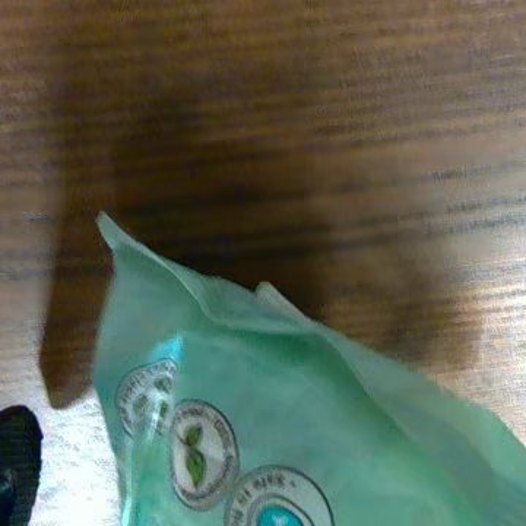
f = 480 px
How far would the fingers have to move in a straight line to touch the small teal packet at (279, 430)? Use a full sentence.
The Euclidean distance from the gripper fingertips to the small teal packet at (279, 430) is 1.1 in.

